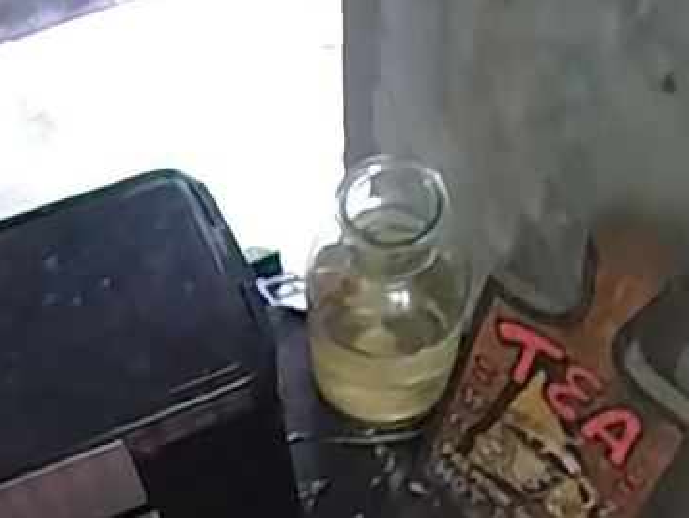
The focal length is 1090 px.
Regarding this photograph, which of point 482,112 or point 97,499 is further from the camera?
point 482,112

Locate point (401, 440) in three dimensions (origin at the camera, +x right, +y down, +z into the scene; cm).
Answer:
(3.9, 12.4, 74.5)

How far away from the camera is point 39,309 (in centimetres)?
50.7

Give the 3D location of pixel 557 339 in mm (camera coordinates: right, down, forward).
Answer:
(113, 43, 581)

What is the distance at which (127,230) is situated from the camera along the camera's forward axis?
52.6 centimetres

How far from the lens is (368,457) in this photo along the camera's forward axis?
2.438 ft

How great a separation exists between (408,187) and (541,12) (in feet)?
0.431

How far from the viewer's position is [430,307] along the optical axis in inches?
28.32

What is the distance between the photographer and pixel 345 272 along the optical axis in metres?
0.707

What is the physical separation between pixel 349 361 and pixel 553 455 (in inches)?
6.88

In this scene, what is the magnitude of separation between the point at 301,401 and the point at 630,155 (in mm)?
296

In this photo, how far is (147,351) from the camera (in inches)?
19.48

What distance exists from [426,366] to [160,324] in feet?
0.832

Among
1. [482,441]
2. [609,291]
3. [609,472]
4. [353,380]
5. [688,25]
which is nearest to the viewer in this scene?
[688,25]

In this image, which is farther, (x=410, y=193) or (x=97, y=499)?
(x=410, y=193)

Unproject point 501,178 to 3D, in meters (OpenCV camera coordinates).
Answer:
(0.108, -0.055, 0.758)

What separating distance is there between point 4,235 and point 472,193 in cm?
38.8

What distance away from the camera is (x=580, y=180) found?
24.83 inches

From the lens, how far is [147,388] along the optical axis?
48.4 cm

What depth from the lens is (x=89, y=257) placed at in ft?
1.698

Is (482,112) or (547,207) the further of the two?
(482,112)

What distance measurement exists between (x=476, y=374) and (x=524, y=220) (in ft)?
0.412

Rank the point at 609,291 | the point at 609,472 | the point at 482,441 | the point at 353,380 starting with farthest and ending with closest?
the point at 353,380 → the point at 482,441 → the point at 609,472 → the point at 609,291
